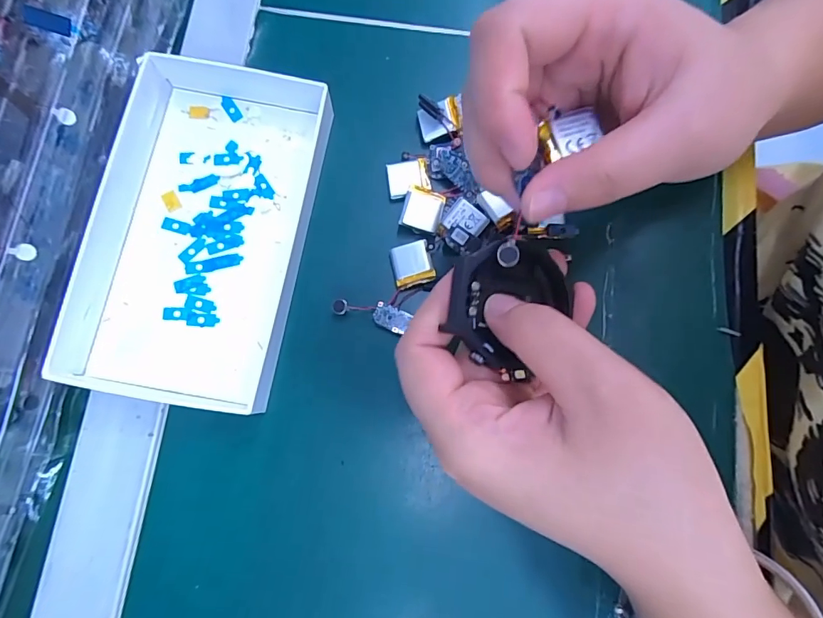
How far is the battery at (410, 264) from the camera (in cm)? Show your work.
Edges: (405, 244), (417, 285)
Physical span ≈ 2.3 cm
Span in the image = sqrt((417 - 405)^2 + (285 - 244)^2) = 43 px
Focal length ≈ 460 px
Depth = focal length * physical span / span in the image = 460 * 2.3 / 43 = 24.6 cm
